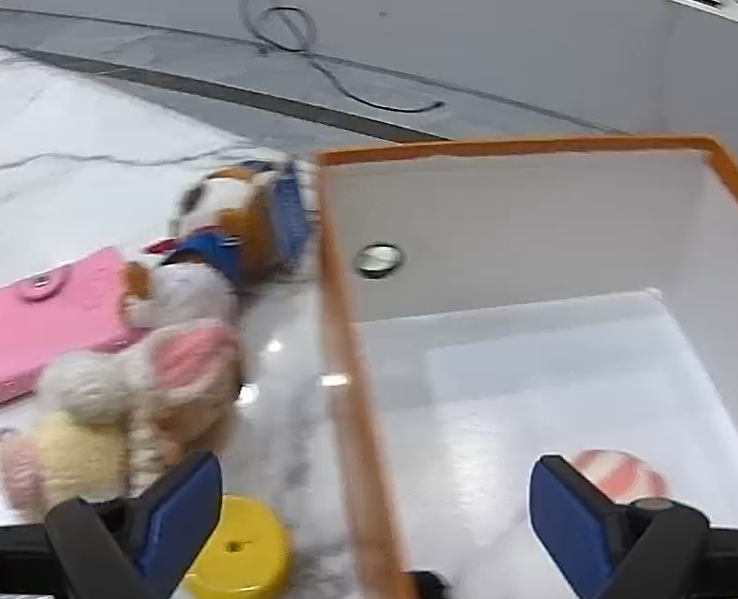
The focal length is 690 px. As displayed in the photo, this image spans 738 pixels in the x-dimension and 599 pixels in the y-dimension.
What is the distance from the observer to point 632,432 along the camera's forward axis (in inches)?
13.64

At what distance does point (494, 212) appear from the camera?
13.84 inches

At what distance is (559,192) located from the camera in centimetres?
34.8

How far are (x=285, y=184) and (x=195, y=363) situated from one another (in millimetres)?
143

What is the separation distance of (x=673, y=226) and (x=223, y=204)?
253 millimetres

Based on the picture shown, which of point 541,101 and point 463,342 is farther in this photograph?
point 541,101

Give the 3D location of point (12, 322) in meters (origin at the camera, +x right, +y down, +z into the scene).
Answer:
(-0.202, 0.013, 0.364)

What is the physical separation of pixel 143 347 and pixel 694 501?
0.886 feet

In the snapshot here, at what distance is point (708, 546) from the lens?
83 millimetres

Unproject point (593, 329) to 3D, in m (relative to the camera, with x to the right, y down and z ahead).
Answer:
(0.130, 0.017, 0.396)

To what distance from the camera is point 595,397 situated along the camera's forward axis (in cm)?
36.2

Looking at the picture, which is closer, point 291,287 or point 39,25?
point 291,287

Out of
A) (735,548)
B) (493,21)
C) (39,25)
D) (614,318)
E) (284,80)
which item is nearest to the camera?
(735,548)

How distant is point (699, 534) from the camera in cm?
8.4

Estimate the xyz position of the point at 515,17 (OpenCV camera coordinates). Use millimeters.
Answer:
(278, -538, 1249)

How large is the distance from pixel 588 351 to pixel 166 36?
1.495m

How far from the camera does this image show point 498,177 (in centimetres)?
33.5

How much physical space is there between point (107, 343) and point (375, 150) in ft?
0.574

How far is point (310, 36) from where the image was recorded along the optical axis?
57.41 inches

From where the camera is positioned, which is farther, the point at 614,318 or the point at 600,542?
the point at 614,318

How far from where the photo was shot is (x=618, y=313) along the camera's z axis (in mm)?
404

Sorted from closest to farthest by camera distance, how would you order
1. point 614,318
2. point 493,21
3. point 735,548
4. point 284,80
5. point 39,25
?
point 735,548
point 614,318
point 493,21
point 284,80
point 39,25

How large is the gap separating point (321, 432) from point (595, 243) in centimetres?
18.2
